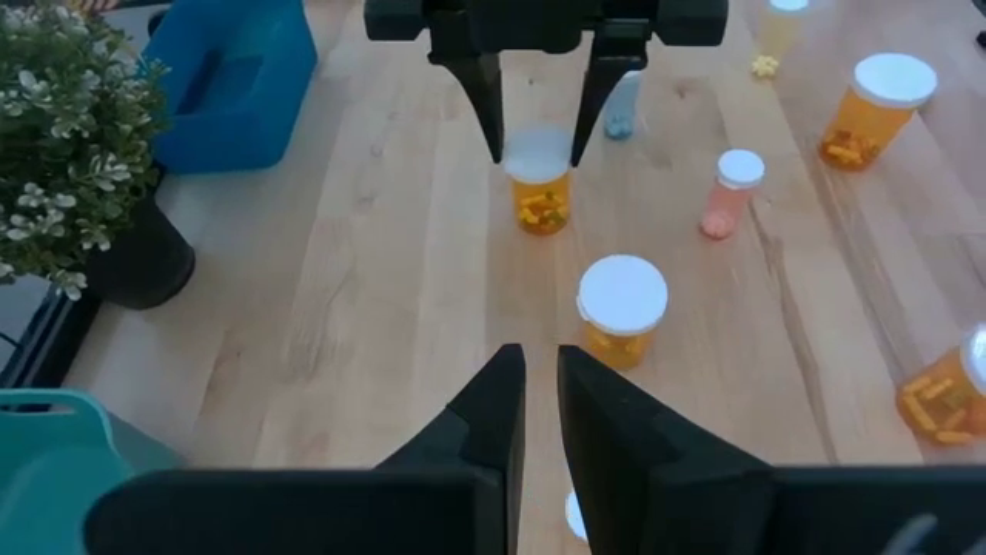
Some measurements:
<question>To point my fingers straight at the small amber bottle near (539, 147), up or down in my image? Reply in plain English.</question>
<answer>Move the hand up.</answer>
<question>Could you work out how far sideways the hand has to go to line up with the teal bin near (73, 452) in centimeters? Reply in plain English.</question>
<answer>27.8 centimetres to the left to line up with the teal bin near (73, 452).</answer>
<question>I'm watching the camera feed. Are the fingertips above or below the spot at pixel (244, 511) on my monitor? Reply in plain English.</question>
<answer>The fingertips appear above the spot at pixel (244, 511) in the picture.</answer>
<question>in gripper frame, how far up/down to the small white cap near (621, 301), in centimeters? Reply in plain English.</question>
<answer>The up/down move of the end effector in its own frame that lines it up with the small white cap near (621, 301) is 4.0 centimetres down.</answer>
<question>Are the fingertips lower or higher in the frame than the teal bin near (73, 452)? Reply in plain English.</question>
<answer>The fingertips are higher in the frame.</answer>
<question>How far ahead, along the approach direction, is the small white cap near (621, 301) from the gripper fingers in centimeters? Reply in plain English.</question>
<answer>Around 13.9 centimetres to go.</answer>
